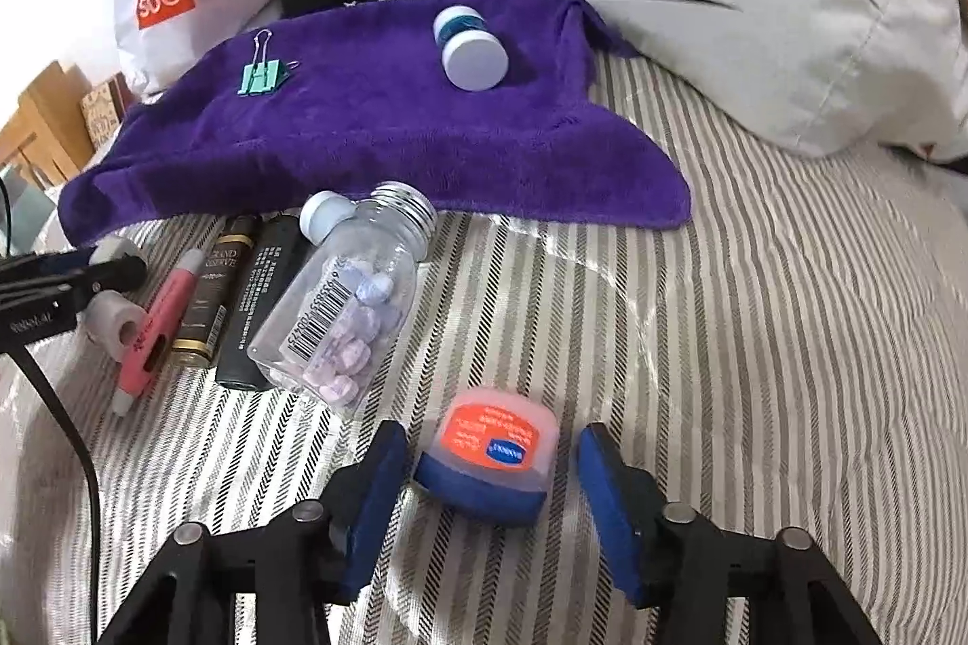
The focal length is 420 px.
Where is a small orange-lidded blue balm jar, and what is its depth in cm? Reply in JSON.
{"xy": [488, 462], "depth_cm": 10.2}
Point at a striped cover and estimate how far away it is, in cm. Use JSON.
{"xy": [808, 357], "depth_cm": 12.9}
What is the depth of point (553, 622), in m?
0.094
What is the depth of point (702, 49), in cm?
18.1
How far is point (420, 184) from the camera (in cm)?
15.8
